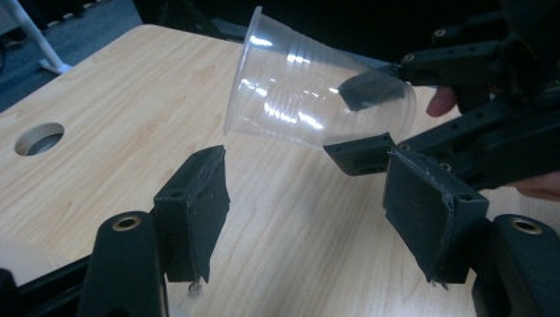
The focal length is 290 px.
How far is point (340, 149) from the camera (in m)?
0.16
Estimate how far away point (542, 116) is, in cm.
11.0
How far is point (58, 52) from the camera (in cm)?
156.0
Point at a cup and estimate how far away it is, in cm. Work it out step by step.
Position in the image: (312, 98)
Edge pixels: (238, 68), (413, 114)
Span in the image = √((413 − 238)² + (114 − 68)²) = 181 px
Actual span ≈ 9.6 cm
Distance = focal length × actual span ÷ span in the image = 290 × 9.6 ÷ 181 = 15.4 cm
